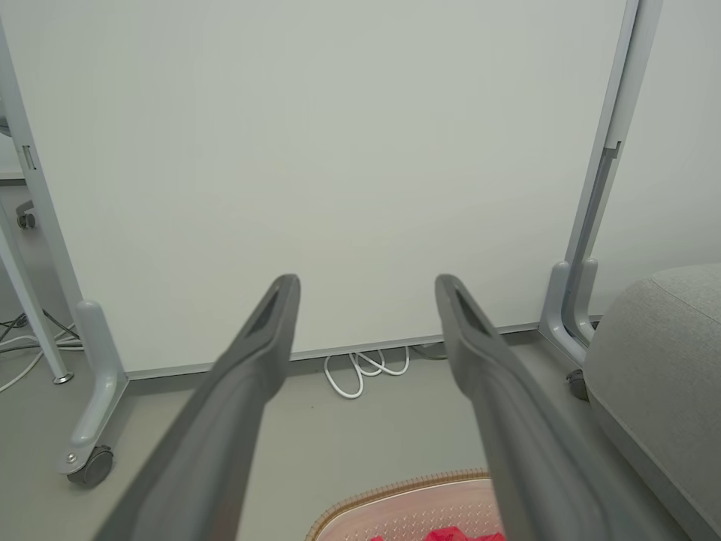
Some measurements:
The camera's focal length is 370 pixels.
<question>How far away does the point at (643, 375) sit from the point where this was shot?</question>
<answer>approx. 50.8 centimeters</answer>
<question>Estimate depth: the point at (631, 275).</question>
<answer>approx. 85.2 centimeters</answer>
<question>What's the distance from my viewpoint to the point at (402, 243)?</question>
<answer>approx. 70.8 centimeters</answer>
